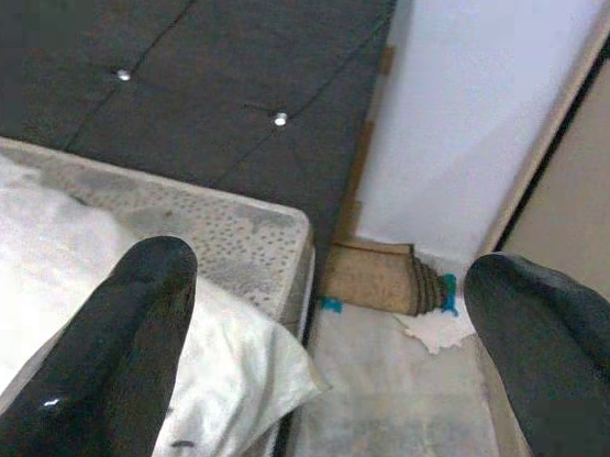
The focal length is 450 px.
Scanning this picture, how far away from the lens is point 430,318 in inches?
48.70

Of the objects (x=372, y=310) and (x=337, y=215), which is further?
(x=372, y=310)

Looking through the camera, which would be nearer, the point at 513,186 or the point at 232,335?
the point at 232,335

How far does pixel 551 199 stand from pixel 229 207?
0.750 meters

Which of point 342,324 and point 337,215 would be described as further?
point 342,324

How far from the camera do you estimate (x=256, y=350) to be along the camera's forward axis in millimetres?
425

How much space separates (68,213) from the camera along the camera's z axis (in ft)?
1.568

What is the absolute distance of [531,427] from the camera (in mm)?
80

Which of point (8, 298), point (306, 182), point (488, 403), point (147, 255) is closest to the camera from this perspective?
point (147, 255)

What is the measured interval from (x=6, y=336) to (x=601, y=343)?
378 mm

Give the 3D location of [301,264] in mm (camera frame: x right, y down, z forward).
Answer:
(-5, 59, 739)

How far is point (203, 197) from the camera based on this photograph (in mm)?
835

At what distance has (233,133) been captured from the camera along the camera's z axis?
31.46 inches

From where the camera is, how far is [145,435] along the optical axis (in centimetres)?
7.4

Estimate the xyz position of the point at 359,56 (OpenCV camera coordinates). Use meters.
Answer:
(0.085, -0.265, 0.695)

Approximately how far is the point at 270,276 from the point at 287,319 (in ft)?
0.256

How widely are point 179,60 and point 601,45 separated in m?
0.887

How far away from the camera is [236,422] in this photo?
0.388 m

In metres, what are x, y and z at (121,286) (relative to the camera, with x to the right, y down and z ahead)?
(-0.031, 0.010, 0.075)

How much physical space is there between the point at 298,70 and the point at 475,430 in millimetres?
845

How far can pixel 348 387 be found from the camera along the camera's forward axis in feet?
3.328

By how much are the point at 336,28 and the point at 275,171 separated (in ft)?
0.874

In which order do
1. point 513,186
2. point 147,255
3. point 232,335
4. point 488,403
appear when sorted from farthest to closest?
point 513,186
point 488,403
point 232,335
point 147,255
